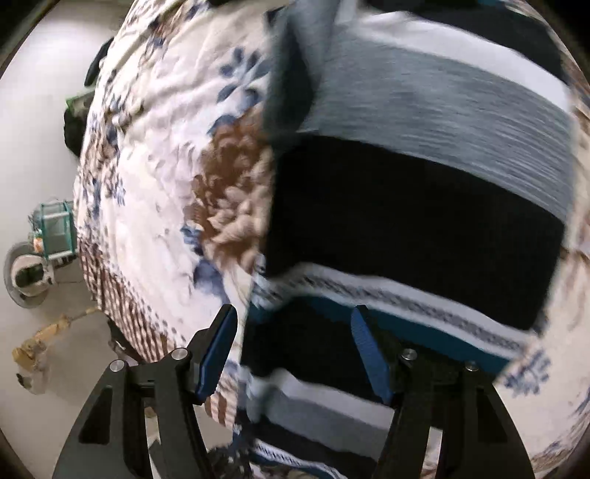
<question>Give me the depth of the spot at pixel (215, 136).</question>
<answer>7.0 inches</answer>
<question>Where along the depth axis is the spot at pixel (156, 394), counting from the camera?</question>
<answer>2.0 inches</answer>
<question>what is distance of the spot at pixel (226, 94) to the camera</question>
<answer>6.4 inches</answer>
